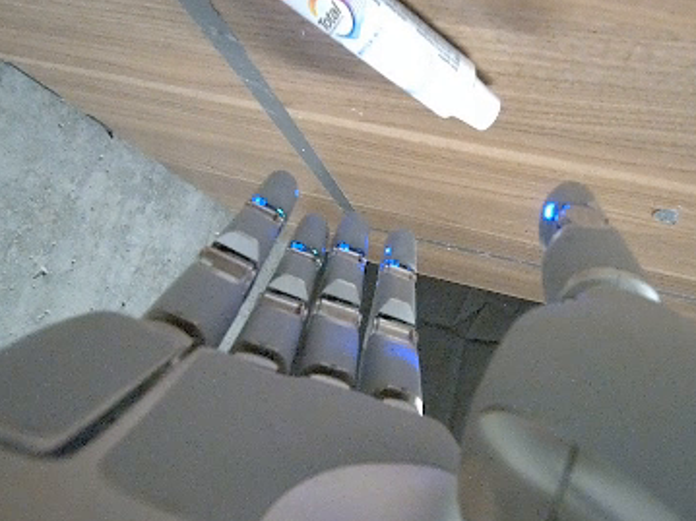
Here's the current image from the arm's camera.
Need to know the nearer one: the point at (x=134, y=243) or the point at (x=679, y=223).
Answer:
The point at (x=679, y=223).
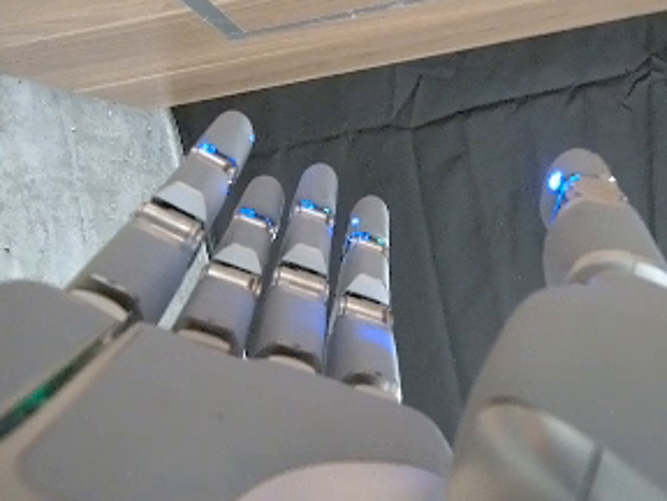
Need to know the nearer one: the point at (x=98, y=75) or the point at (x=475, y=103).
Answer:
The point at (x=98, y=75).
